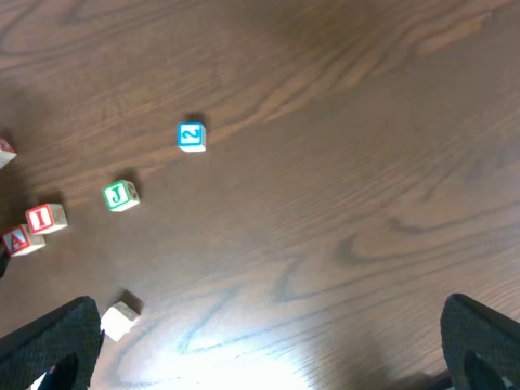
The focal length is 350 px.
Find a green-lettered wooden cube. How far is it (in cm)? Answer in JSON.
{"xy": [120, 194], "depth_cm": 42.8}
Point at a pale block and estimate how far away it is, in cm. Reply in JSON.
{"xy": [24, 243], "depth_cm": 42.5}
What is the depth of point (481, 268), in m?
0.444
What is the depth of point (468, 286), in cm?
44.2
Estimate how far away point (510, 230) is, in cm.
44.7
